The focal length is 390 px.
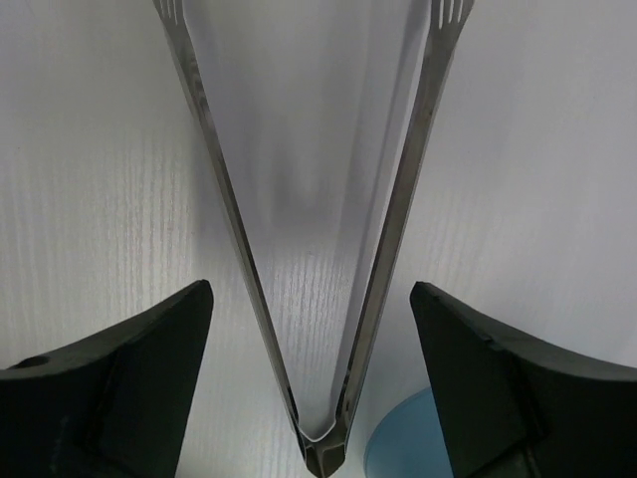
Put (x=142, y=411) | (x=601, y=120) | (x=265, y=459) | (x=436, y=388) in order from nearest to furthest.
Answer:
(x=142, y=411) < (x=436, y=388) < (x=601, y=120) < (x=265, y=459)

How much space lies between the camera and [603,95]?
7.17 inches

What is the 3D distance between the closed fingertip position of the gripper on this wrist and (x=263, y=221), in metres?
0.045

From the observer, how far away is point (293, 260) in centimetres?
18.3

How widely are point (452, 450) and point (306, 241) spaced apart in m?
0.103

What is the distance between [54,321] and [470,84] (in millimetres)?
214

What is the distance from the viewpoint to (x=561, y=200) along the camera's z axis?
19.7 cm

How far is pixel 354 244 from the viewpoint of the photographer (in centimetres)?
18.6

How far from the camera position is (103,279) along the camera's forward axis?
0.171 meters

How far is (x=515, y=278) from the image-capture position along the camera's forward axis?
0.207 meters

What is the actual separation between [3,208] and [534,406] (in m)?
0.192

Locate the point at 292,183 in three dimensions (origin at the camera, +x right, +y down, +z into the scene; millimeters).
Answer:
(-12, -26, 171)

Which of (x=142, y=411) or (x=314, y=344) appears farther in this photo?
(x=314, y=344)

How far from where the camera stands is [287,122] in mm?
163

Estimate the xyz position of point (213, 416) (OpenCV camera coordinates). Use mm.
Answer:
(-56, 92, 204)

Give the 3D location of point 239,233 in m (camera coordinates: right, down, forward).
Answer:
(-0.036, -0.004, 0.175)

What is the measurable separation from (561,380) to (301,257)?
13.2 centimetres

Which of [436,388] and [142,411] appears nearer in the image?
[142,411]

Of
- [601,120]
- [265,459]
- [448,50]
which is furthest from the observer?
[265,459]

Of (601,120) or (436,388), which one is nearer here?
(436,388)

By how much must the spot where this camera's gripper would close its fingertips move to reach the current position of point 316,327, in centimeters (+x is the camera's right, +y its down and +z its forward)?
(0.0, 2.3, 4.8)

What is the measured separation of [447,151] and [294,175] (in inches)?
2.82

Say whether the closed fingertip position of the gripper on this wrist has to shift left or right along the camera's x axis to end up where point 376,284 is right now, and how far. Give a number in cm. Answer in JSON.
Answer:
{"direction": "right", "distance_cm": 3.0}

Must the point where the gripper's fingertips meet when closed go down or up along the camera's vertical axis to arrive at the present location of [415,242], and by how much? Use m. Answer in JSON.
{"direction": "up", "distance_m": 0.019}

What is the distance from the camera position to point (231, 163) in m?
0.164

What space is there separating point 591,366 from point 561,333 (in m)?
0.182

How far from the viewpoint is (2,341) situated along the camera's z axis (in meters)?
0.172
